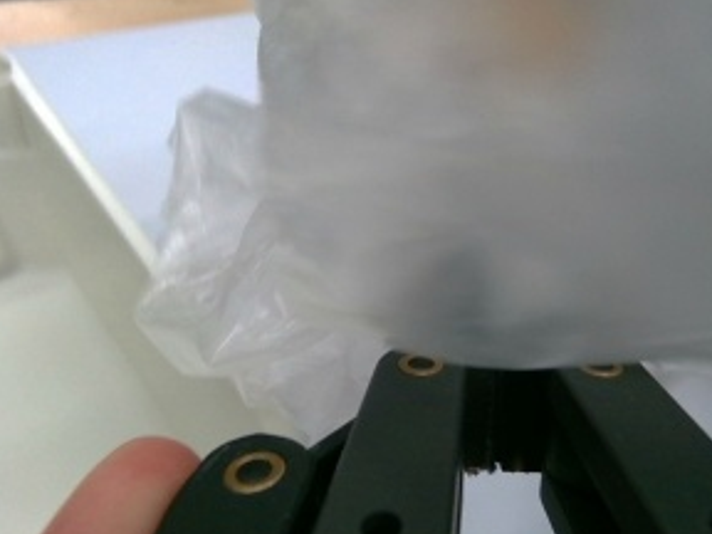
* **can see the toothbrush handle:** Nope.
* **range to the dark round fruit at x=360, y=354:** Not in view.
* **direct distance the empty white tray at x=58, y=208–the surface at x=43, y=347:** 5.1 centimetres.
